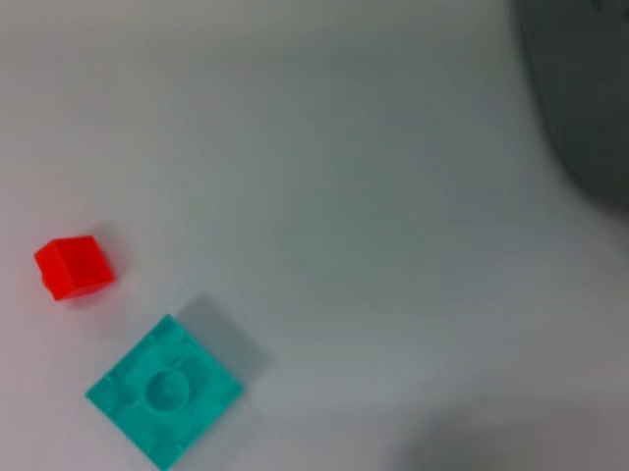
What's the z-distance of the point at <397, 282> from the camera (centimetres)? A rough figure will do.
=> It's roughly 20 cm from the lens.
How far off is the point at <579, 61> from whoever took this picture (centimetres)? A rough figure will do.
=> Maybe 19 cm.
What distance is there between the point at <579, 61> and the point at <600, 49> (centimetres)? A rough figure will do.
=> Best guess: 1 cm.
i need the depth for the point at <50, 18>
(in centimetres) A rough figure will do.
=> Roughly 20 cm from the viewpoint.
